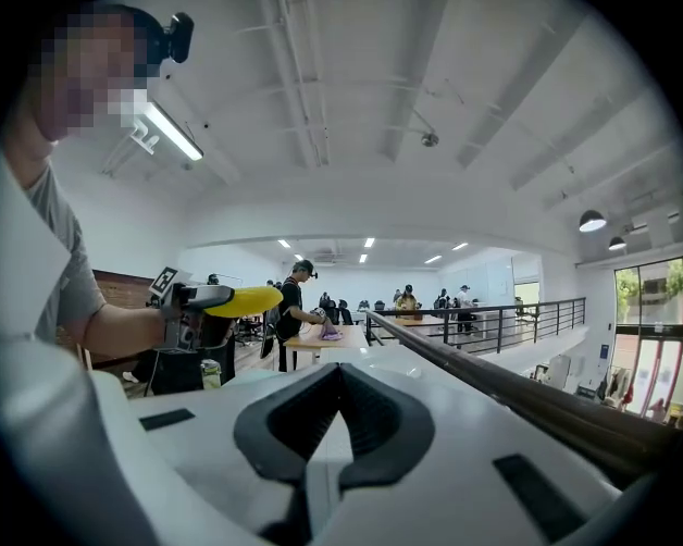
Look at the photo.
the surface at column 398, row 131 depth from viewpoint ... 1.86 m
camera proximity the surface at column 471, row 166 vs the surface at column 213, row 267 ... The surface at column 471, row 166
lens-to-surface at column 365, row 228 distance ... 2.30 m
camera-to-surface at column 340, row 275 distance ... 4.93 m
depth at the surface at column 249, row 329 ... 3.77 m
